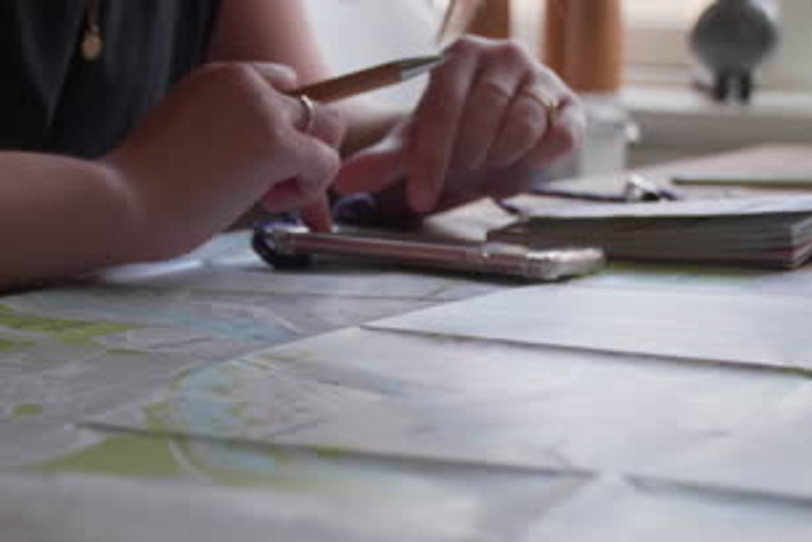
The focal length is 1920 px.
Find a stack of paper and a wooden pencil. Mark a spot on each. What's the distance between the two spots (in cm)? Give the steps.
Stack of paper: pixel (696, 228), depth ≈ 97.5 cm
Wooden pencil: pixel (368, 80), depth ≈ 98.8 cm
Difference in the image plane ≈ 18.4 cm
Depth difference = 98.8 − 97.5 = 1.3 cm
Straight-line distance = √(difference in the image plane² + depth difference²) = √(18.4² + 1.3²) = 18.4 cm
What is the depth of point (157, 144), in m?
0.959
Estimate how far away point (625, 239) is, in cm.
99.3
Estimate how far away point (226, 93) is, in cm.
96.8
